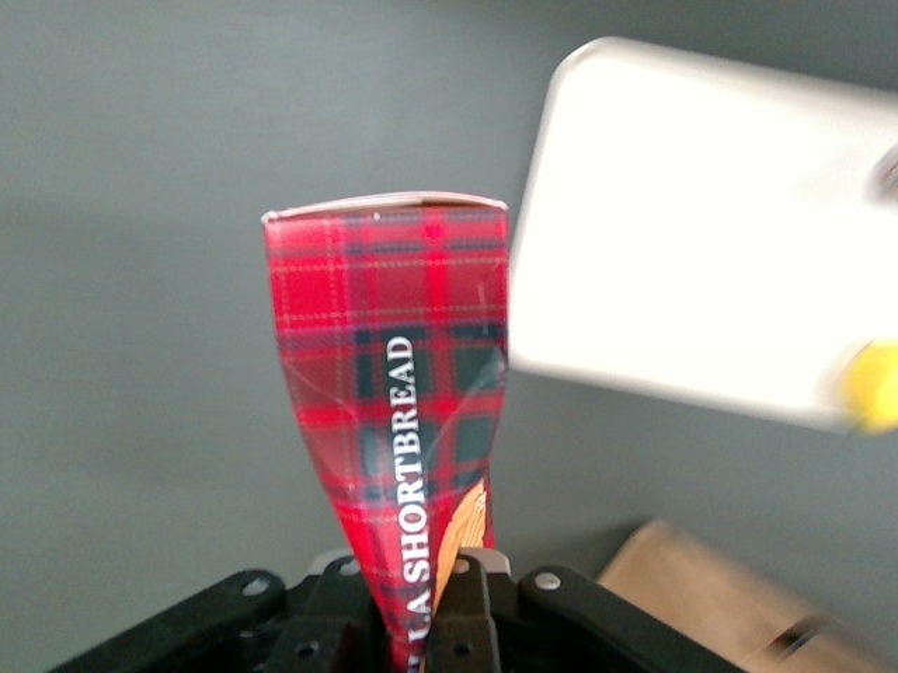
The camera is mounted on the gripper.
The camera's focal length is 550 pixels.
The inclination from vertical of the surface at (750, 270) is 90 deg.
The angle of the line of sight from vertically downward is 16 deg.
